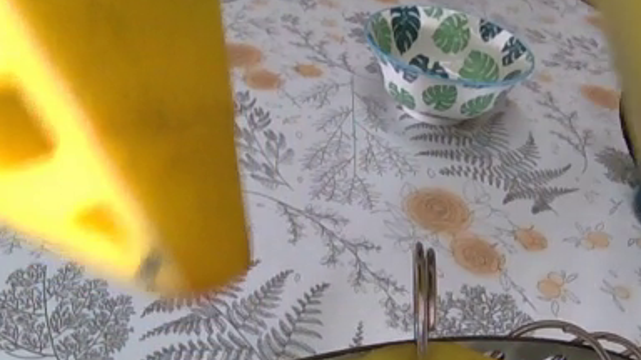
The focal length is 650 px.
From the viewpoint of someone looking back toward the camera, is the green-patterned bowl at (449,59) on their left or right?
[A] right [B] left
B

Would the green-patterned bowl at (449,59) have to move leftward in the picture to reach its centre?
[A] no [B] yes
B

